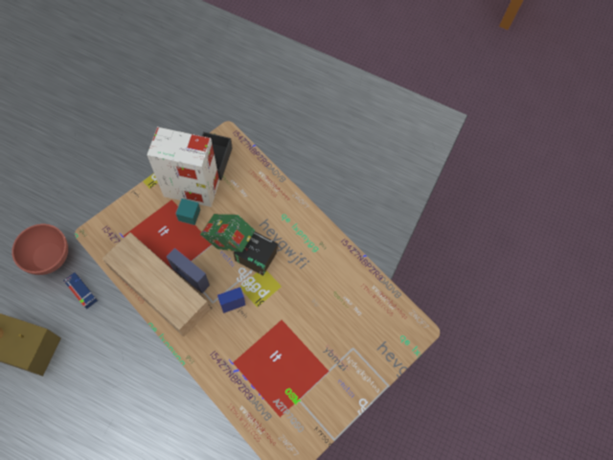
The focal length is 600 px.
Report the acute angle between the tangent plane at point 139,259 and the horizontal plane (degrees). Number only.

0

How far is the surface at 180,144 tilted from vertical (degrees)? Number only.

90

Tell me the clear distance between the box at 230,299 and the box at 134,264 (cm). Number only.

2.0

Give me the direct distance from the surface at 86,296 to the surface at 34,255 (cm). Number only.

13.7

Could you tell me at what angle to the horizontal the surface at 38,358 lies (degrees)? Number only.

89

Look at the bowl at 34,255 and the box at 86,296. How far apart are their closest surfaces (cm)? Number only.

2.2

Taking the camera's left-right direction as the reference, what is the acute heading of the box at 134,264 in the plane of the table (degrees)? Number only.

41

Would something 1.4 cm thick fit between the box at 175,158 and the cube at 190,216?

No.

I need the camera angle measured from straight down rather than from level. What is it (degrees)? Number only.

23

